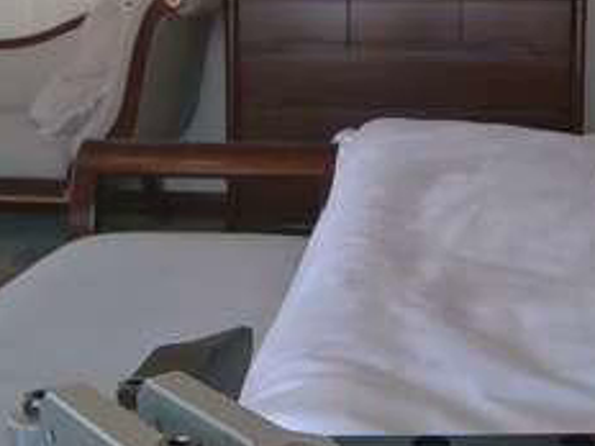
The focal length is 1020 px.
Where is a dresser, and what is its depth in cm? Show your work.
Pixel: (326, 52)
Edge pixels: (229, 58), (583, 58)
Size in the image = 583 − 229 = 354 px
Physical size ≈ 113.0 cm
Depth = focal length × physical size ÷ size in the image = 1020 × 113.0 ÷ 354 = 325.6 cm
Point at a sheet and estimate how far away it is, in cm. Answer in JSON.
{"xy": [503, 280], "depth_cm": 85.4}
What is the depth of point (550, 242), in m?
0.97
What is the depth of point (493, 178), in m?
1.26
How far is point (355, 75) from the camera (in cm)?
324.4
